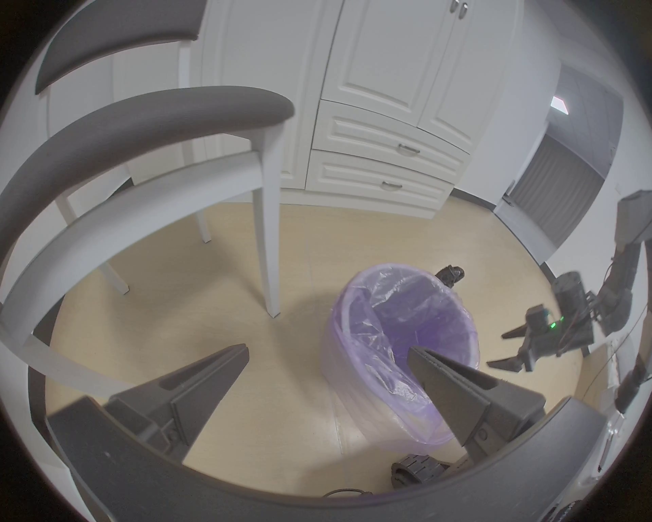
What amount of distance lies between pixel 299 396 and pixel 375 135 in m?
0.85

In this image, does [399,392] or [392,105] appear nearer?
[399,392]

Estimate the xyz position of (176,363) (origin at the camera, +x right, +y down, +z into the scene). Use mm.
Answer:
(-347, 236, 297)

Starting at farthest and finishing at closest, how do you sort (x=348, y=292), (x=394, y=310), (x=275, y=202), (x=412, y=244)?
1. (x=412, y=244)
2. (x=394, y=310)
3. (x=348, y=292)
4. (x=275, y=202)

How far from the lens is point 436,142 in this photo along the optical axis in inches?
23.59

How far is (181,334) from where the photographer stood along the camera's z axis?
0.34 meters

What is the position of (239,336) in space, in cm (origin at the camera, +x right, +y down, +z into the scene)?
(-20.7, 18.2, 38.1)

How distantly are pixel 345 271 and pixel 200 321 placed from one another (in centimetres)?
45.3

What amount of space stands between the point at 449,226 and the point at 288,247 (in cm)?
106.1

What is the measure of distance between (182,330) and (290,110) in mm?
503

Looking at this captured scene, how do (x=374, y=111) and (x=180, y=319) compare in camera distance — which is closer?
(x=180, y=319)

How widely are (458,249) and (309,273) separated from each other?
850 millimetres

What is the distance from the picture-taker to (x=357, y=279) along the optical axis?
0.26m

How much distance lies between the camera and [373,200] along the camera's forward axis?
2.750 ft

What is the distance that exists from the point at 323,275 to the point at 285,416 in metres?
0.39

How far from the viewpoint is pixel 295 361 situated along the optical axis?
0.37m

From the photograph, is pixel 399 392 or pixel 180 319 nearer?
pixel 399 392

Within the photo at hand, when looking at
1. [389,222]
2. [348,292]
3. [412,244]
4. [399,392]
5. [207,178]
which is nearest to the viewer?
[207,178]

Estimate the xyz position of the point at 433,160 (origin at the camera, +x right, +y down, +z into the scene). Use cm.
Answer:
(50.3, -47.1, 66.5)

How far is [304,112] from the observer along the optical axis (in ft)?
1.60

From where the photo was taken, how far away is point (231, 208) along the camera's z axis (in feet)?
2.28

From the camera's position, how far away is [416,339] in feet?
0.93

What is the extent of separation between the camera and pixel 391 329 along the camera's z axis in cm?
30.9
